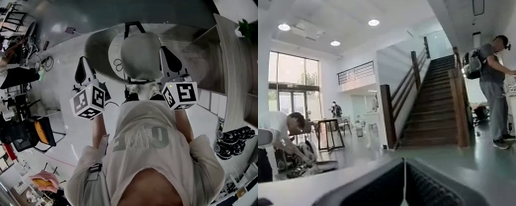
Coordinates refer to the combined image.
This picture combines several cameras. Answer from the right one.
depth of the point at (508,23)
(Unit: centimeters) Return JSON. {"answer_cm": 198.9}
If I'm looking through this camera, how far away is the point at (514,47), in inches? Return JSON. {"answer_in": 81.3}
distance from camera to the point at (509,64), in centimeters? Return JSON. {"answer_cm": 262.0}
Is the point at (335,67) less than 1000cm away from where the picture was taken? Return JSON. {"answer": true}
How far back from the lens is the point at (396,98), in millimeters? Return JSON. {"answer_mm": 3439}
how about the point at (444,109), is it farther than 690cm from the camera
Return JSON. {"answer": false}
